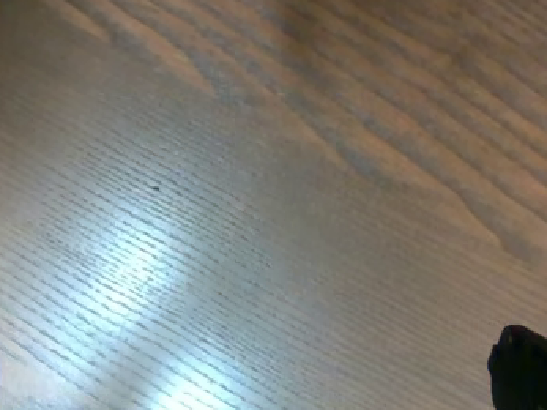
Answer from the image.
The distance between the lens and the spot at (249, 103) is 0.25 m.
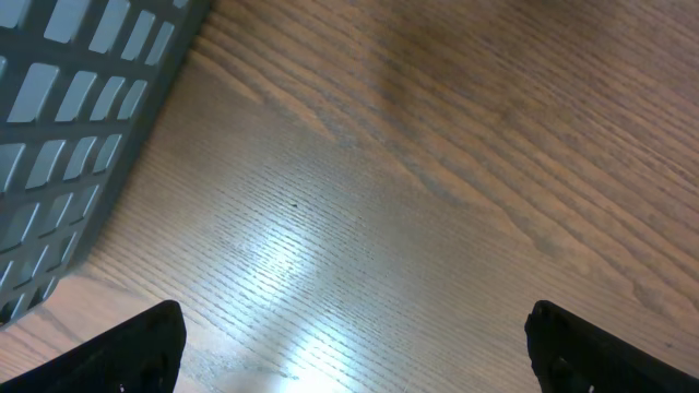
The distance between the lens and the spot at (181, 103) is 0.26 m.
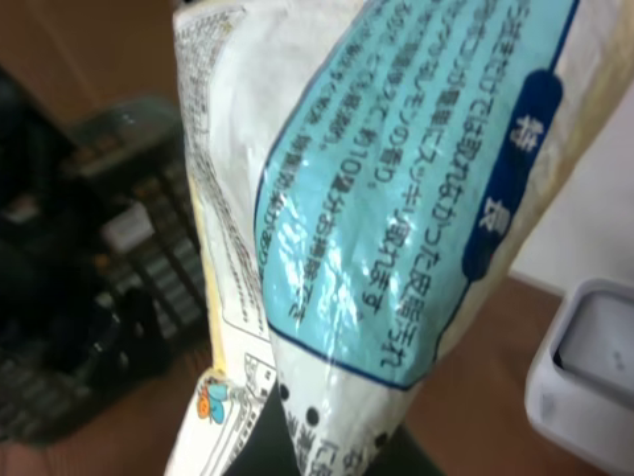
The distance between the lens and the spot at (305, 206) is 0.07 m.
